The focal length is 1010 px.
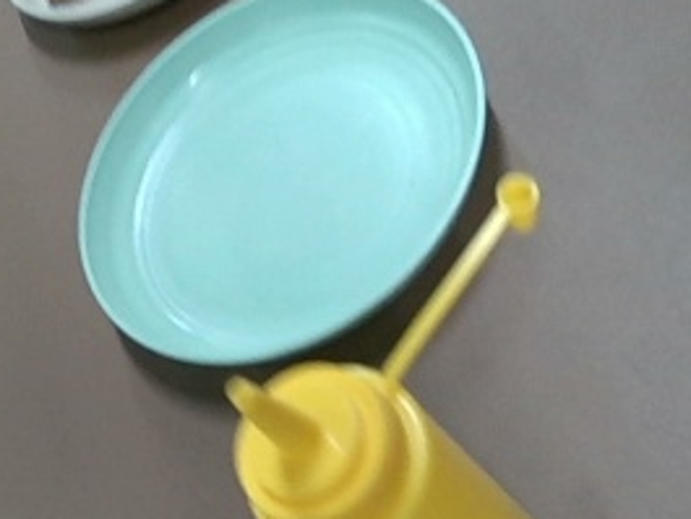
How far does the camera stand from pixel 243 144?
1.584ft

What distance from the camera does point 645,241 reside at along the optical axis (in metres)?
0.384

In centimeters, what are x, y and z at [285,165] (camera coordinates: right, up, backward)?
(-2.8, 4.2, -46.7)

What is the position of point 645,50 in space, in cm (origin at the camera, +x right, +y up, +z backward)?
(12.0, 8.3, -42.4)

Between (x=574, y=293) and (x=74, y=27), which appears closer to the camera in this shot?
(x=574, y=293)

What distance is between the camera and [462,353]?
39.1cm

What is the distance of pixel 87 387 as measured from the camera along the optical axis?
1.506 feet

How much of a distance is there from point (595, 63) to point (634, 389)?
5.73 inches

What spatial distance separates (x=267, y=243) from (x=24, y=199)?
0.553 feet

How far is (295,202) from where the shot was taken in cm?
45.4

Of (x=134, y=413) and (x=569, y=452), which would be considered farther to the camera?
(x=134, y=413)

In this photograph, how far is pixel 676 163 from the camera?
0.395 meters

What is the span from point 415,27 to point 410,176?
7.2 centimetres

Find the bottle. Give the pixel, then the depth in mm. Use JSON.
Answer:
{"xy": [402, 499], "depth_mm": 228}

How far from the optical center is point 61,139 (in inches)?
21.65

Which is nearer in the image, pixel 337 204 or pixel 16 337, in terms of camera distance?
pixel 337 204

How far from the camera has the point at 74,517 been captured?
42.7 centimetres

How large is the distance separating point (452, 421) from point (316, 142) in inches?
6.00
